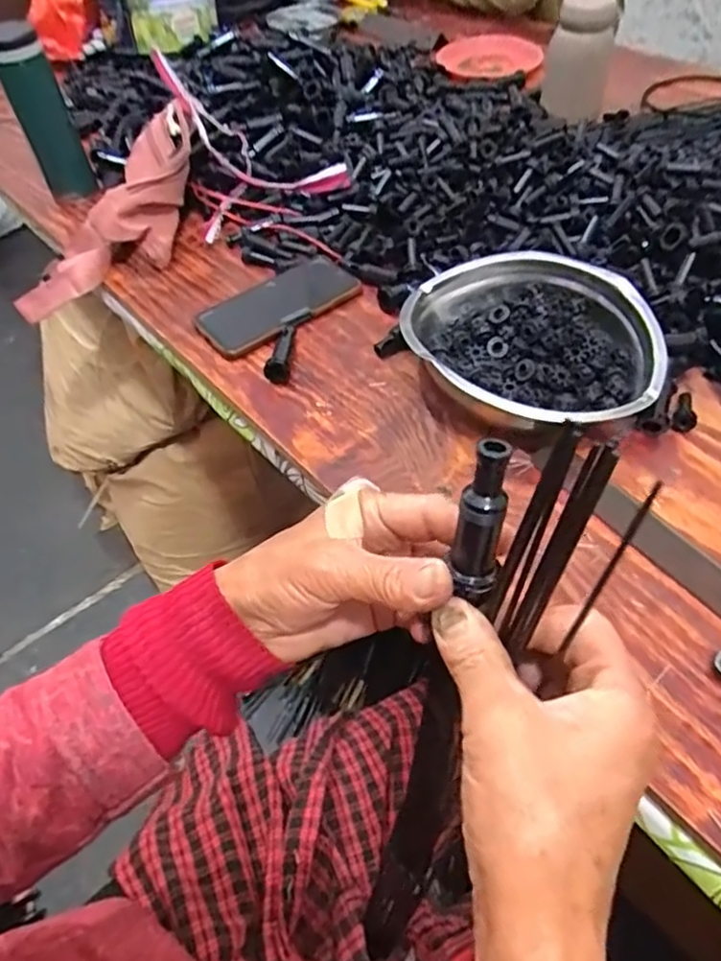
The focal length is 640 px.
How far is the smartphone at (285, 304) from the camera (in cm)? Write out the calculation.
Edge pixels: (207, 340), (346, 271)
Actual size parallel to the image plane ≈ 15.6 cm
Size in pixels = √((346 − 207)² + (340 − 271)²) = 155 px
Depth = focal length × actual size / size in pixels = 640 × 15.6 / 155 = 64.4 cm
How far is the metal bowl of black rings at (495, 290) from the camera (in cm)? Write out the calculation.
Edge pixels: (406, 342), (666, 342)
Actual size parallel to the image plane ≈ 22.1 cm
Size in pixels = 666 − 406 = 260 px
Depth = focal length × actual size / size in pixels = 640 × 22.1 / 260 = 54.4 cm
